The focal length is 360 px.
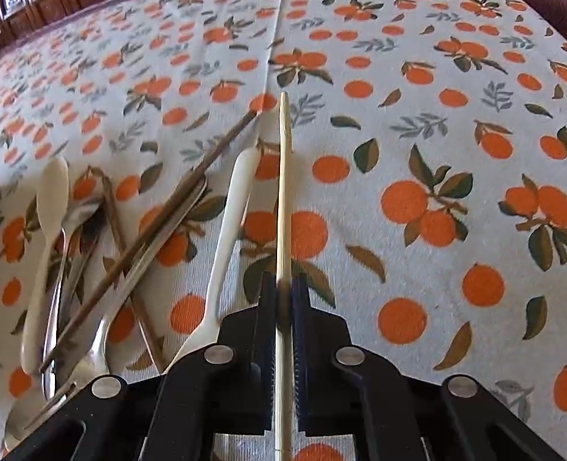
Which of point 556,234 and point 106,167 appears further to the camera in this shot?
point 106,167

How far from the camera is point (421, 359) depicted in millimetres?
134

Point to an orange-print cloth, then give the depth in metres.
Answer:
(461, 152), 0.187 metres

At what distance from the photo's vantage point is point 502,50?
0.783 feet

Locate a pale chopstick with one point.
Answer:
[283,176]

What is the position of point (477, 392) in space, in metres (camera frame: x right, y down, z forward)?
(0.043, 0.038, 0.067)

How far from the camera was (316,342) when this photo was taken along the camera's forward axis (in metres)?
0.09

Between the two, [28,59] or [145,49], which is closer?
[145,49]

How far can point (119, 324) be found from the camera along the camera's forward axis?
0.17 meters

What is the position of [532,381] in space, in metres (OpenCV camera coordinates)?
(0.103, 0.066, 0.115)

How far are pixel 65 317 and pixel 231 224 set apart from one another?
0.11 meters

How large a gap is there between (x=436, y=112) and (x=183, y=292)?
0.19 meters

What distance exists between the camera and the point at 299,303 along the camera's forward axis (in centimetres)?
10.6

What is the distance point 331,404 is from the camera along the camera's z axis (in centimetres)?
7.3

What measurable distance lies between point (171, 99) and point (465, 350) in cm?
27.0

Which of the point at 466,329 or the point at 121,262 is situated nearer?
the point at 466,329

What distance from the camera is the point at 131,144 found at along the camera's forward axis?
249 millimetres

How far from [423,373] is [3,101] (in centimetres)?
60.0

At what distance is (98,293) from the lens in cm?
17.8
